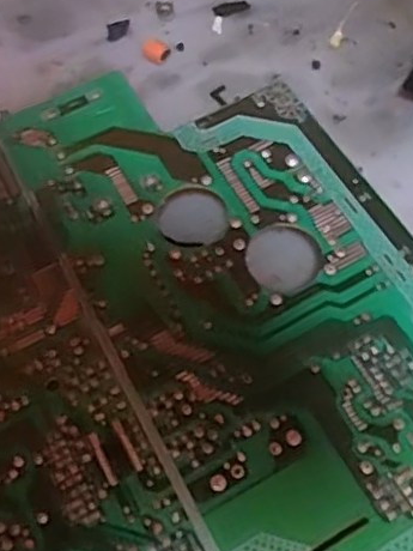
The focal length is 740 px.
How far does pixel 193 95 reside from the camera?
282 millimetres

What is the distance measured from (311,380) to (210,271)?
4.6cm

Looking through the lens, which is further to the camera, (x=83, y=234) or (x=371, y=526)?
(x=83, y=234)

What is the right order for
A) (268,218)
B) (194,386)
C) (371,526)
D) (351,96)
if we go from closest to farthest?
(371,526) → (194,386) → (268,218) → (351,96)

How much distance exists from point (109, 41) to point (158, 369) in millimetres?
144

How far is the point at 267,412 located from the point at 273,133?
98 millimetres

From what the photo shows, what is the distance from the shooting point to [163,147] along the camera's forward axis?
0.257 m

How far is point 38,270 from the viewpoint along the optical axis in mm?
238

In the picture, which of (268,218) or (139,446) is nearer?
(139,446)

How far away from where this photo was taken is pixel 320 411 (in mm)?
211

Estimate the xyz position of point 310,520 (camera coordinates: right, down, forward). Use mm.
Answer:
(28, 64, 200)

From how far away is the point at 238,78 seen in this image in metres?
0.282

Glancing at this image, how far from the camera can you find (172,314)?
0.228 m

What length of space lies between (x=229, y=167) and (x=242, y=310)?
54mm

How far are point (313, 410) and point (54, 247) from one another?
0.320 ft

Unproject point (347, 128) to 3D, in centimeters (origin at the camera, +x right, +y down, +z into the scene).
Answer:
(5.2, -5.4, 26.7)

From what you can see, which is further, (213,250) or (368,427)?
(213,250)

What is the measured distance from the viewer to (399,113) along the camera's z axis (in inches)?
10.53

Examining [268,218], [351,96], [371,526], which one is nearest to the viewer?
[371,526]

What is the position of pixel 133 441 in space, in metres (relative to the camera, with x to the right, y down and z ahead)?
(-0.021, 0.047, 0.213)

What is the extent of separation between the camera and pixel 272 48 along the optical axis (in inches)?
11.20

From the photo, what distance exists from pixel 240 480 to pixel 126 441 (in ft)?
0.112

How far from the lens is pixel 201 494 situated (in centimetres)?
20.5
